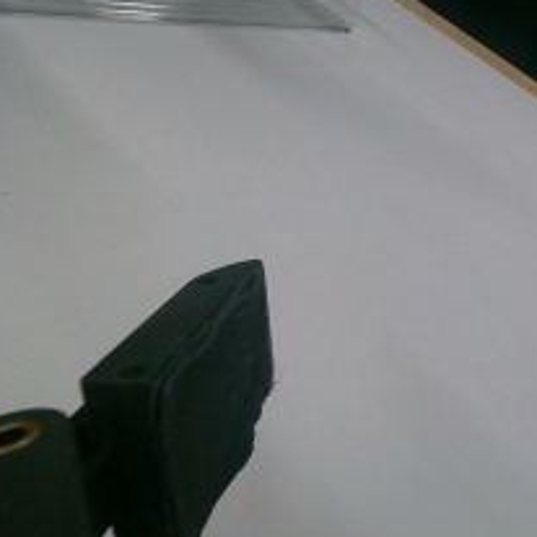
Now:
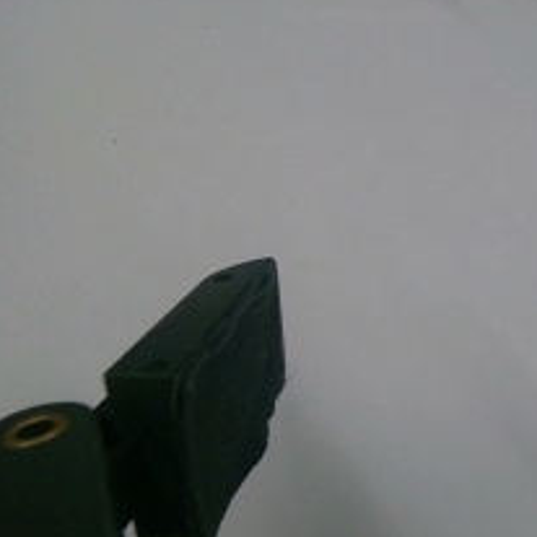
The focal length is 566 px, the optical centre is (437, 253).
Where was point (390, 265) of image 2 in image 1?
[280, 302]
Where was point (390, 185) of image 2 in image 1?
[282, 227]
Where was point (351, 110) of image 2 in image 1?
[245, 159]
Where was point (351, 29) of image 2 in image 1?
[247, 84]
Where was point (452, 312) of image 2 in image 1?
[341, 341]
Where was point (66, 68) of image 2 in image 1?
out of view
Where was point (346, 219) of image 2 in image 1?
[237, 261]
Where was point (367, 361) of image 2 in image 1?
hidden
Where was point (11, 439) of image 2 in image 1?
on the gripper
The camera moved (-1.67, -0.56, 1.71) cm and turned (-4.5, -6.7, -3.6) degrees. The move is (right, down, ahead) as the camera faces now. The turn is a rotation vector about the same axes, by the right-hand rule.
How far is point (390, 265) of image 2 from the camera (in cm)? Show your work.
Same point in image 1: (280, 302)
Lens distortion: small
Corrected for the turn = (280, 302) rotated by (4.5, 6.7, 3.6) degrees = (348, 249)
Shift in x = 348 − 390 = -42 px
Pixels from centre = 348 − 437 = -89 px
Depth = (focal length × move right − pixels from centre × move ahead) ÷ shift = (566 × (-1.67) − (-89) × 1.71) ÷ (-42) = (-945.22 − (-152.19)) ÷ (-42) = -793.03 ÷ (-42) = 18.9 cm
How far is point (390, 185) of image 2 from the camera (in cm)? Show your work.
Same point in image 1: (282, 227)
Lens distortion: small
Corrected for the turn = (282, 227) rotated by (4.5, 6.7, 3.6) degrees = (354, 176)
Shift in x = 354 − 390 = -36 px
Pixels from centre = 354 − 437 = -83 px
Depth = (focal length × move right − pixels from centre × move ahead) ÷ shift = (566 × (-1.67) − (-83) × 1.71) ÷ (-36) = (-945.22 − (-141.93)) ÷ (-36) = -803.29 ÷ (-36) = 22.3 cm
